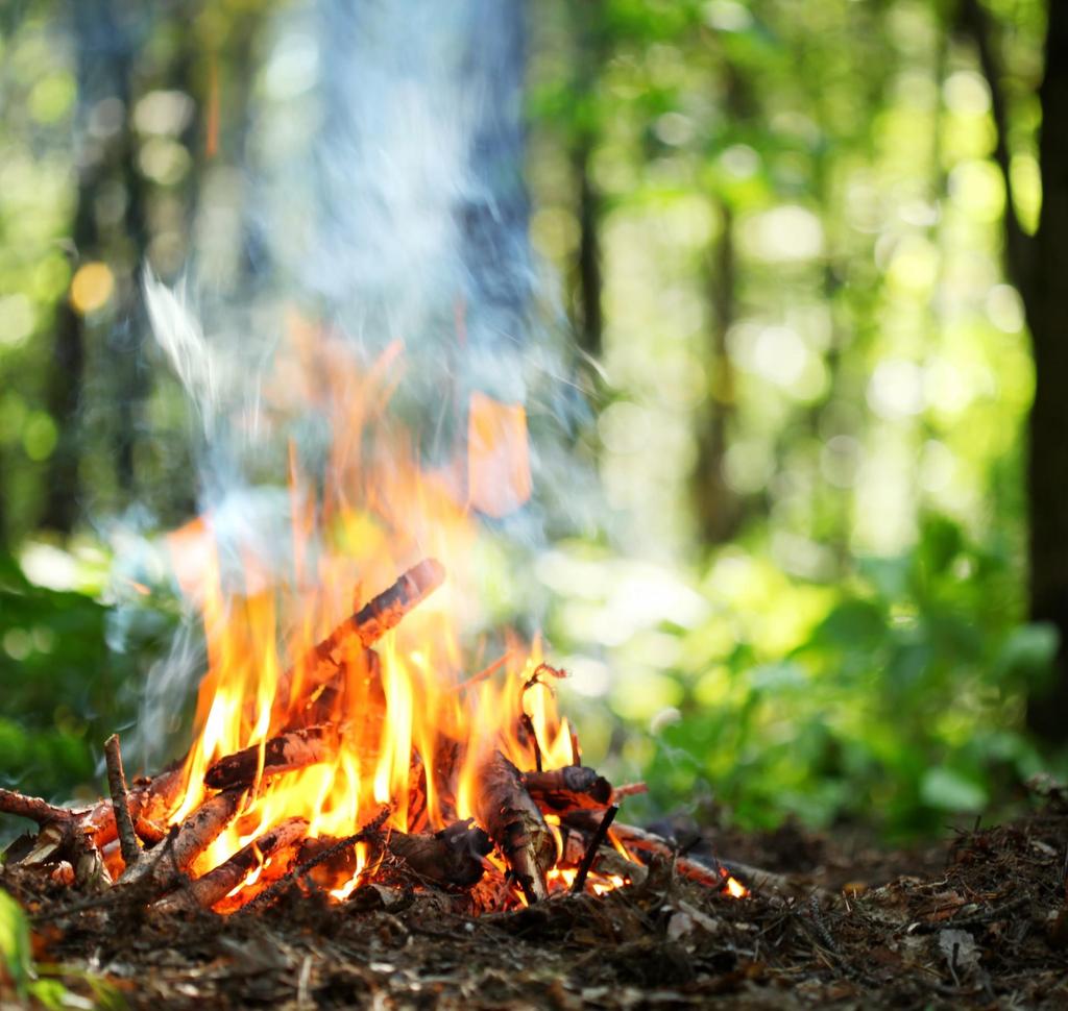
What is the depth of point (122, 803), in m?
3.023
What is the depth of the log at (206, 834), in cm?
315.0
